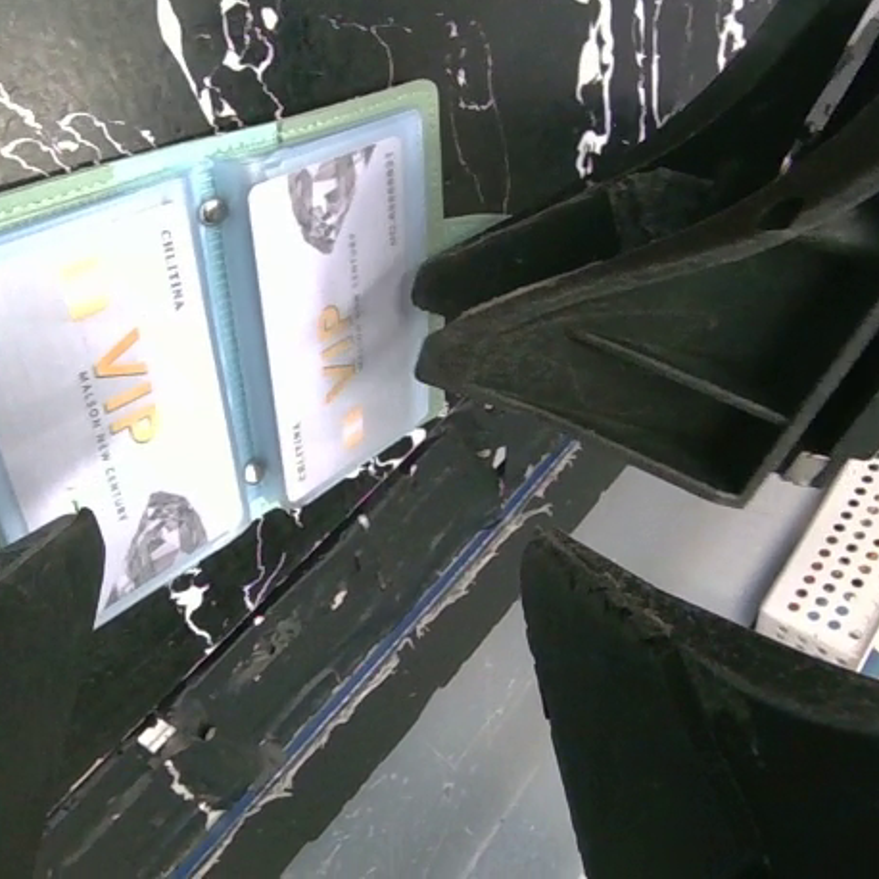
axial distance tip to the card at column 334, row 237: 8.5 cm
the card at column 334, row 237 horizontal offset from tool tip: 0.7 cm right
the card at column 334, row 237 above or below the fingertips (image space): above
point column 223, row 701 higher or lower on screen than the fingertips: lower
